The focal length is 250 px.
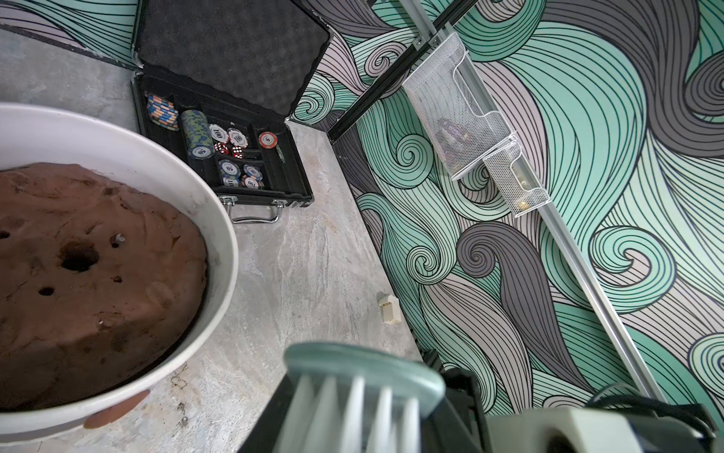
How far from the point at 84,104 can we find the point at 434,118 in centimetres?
65.4

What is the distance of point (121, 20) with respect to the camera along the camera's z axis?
381 mm

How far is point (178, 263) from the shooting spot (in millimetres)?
252

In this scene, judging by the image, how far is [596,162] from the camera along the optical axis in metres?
0.529

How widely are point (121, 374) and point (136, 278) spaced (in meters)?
0.072

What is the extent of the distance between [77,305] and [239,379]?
0.756 ft

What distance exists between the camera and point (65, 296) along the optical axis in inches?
7.50

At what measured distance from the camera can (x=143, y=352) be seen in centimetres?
21.3

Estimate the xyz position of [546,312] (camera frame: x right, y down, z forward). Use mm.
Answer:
(456, 187, 612)

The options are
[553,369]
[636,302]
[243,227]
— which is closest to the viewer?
[243,227]

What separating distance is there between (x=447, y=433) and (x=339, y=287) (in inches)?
21.14

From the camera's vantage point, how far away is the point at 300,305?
0.488 meters

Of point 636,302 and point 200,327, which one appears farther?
point 636,302

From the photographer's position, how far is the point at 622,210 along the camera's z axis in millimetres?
514

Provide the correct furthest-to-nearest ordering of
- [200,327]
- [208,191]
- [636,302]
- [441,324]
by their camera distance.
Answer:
[441,324] → [636,302] → [208,191] → [200,327]

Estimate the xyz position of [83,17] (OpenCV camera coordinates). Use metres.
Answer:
(-0.393, -0.284, 0.363)

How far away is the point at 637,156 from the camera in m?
0.494

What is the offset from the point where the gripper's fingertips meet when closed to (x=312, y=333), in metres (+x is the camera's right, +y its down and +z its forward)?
(-0.087, 0.134, 0.386)

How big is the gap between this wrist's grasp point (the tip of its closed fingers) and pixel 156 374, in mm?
160

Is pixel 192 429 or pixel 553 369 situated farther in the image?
pixel 553 369

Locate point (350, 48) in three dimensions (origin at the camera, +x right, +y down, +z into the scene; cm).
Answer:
(-1.8, -43.0, 64.2)

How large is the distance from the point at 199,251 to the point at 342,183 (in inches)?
21.28

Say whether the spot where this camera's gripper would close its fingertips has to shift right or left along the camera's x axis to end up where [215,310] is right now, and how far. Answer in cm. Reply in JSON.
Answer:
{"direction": "left", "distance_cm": 12.3}

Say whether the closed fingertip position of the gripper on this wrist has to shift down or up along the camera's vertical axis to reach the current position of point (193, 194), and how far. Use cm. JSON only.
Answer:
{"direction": "up", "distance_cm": 8.4}

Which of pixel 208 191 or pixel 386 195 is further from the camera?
pixel 386 195

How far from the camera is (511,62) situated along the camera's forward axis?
0.598 m

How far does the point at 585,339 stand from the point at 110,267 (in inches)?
33.08
